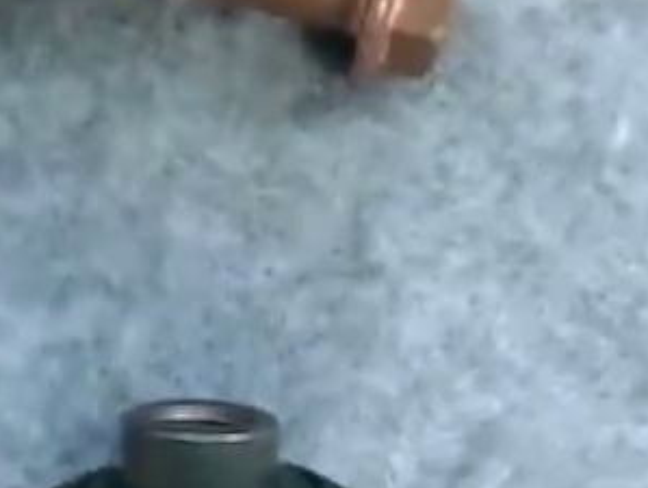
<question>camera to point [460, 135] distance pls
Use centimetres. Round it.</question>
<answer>13</answer>
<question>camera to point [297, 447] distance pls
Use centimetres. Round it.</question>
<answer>13</answer>
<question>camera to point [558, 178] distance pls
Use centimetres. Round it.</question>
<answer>13</answer>
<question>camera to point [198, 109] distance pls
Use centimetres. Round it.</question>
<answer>13</answer>
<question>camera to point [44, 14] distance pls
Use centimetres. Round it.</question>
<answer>13</answer>
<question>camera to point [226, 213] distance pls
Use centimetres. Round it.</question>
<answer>13</answer>
